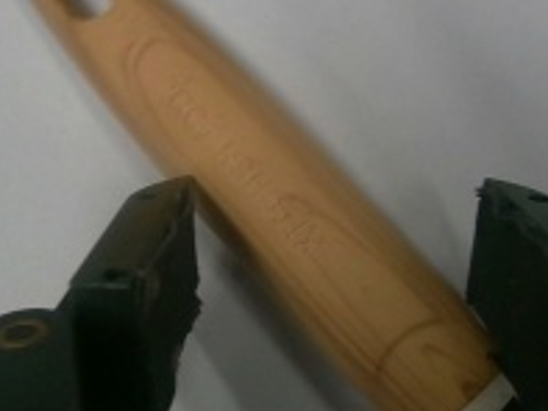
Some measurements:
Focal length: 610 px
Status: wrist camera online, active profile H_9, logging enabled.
Q: Give the depth of the wooden handle near x=257, y=187 relative to the camera. In mm, please. Roughly is fine. Just the number.
A: 104
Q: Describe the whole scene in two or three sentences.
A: A tan handle with a hole at one end and faint markings pressed into it lies diagonally across a plain, pale surface. Dark gripper fingers reach in from the left and right edges, one on either side of it. The picture is somewhat blurry.
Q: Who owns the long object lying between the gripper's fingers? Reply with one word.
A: Unknown
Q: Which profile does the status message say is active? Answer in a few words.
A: H_9
Q: Tell me how far into the scene the spot at pixel x=324, y=1 sits, measured from the camera. In mm, please. Roughly is fine. Just the number.
A: 124
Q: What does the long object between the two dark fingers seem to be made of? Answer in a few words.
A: Light-coloured wood
